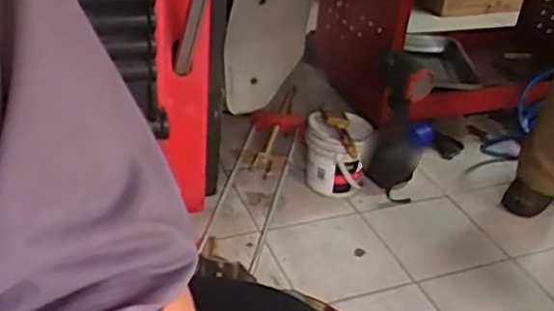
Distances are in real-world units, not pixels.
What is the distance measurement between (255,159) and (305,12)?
0.272 m

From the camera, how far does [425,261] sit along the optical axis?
3.552 feet

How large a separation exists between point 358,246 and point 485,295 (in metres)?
0.224

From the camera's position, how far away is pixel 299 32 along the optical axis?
1074 millimetres

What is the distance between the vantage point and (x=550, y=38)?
5.937ft

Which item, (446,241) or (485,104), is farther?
(485,104)

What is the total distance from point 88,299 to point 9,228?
46 mm

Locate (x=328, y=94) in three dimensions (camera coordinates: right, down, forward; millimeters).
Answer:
(133, -157, 1632)

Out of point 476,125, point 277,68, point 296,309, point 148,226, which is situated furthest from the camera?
point 476,125

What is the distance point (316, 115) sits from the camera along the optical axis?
120.0 centimetres

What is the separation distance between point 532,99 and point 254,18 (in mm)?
806

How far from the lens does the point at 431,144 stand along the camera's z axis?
138.6 cm

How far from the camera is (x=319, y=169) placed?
3.882 ft

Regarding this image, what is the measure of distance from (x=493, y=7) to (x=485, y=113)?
871 mm

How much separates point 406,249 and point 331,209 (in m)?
0.164

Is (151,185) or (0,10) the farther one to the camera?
(151,185)

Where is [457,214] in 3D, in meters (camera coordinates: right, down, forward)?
(0.347, 0.114, 1.215)

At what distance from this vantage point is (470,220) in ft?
3.929

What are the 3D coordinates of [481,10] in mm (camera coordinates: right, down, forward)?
(709, -505, 2202)

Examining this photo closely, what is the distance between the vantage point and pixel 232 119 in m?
1.346

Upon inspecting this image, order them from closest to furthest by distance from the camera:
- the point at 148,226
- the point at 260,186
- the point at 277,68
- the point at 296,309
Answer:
the point at 148,226 → the point at 296,309 → the point at 277,68 → the point at 260,186

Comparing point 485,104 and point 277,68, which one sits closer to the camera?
point 277,68

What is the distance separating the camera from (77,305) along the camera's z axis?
226 mm
